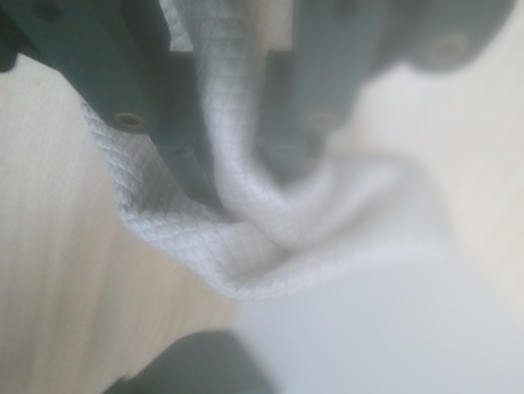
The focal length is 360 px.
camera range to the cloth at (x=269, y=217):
9 cm.
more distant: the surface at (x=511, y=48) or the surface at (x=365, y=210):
The surface at (x=511, y=48).
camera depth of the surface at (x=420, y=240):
9 cm.
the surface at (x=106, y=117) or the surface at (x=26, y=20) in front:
The surface at (x=26, y=20).
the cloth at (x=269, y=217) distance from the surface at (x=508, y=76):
11 cm.
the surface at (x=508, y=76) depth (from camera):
12 cm.
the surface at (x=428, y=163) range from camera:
14 cm.
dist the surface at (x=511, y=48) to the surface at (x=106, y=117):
14 cm.
